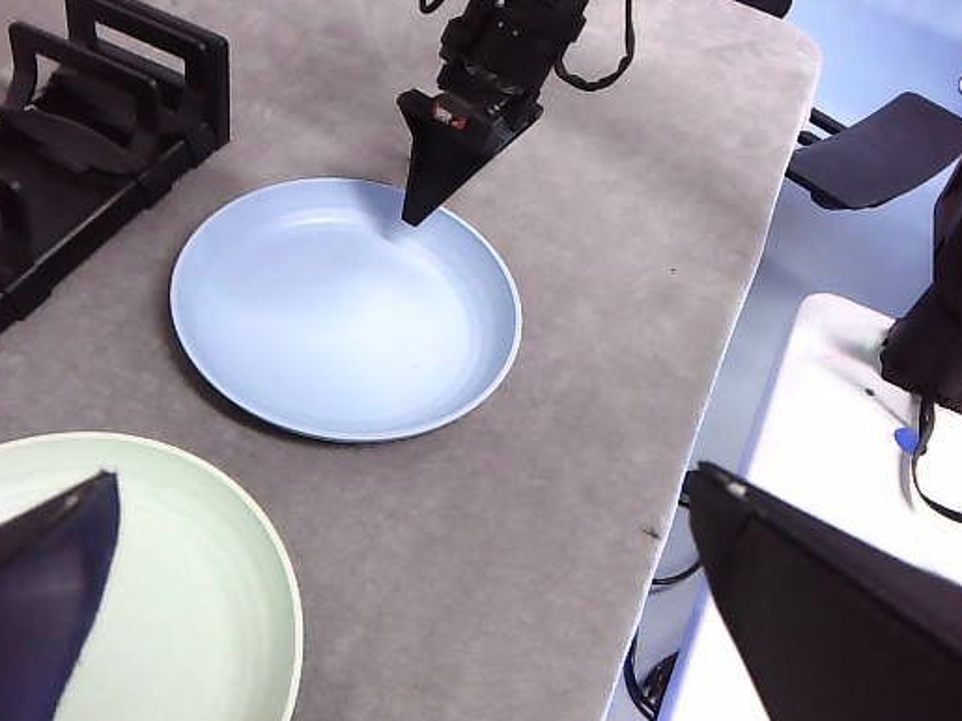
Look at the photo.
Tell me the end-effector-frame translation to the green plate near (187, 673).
left: 0.092 meters / down: 0.192 meters / forward: 0.171 meters

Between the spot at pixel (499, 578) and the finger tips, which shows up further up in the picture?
the finger tips

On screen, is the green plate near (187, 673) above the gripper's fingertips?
no

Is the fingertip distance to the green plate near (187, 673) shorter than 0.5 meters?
yes

